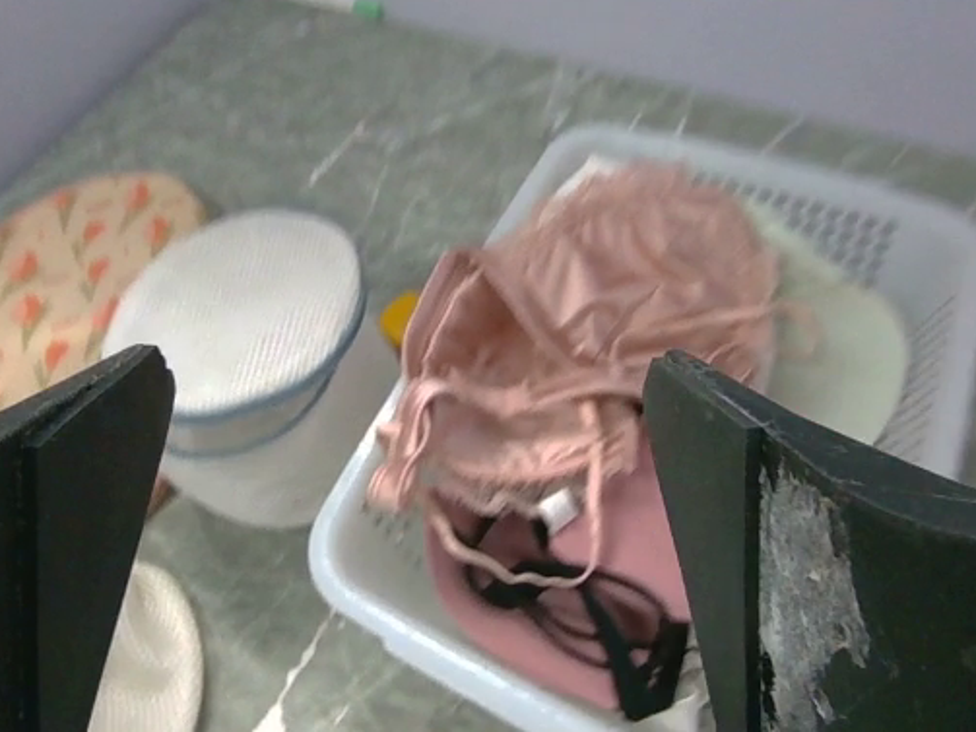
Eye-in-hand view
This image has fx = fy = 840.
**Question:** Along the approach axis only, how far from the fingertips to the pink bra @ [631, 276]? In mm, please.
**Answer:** 220 mm.

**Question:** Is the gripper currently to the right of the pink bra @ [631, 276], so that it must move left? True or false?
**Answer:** False.

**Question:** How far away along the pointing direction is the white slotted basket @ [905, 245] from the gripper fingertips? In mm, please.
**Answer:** 244 mm.

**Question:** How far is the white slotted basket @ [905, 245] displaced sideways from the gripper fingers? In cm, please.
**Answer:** Right by 28.0 cm.

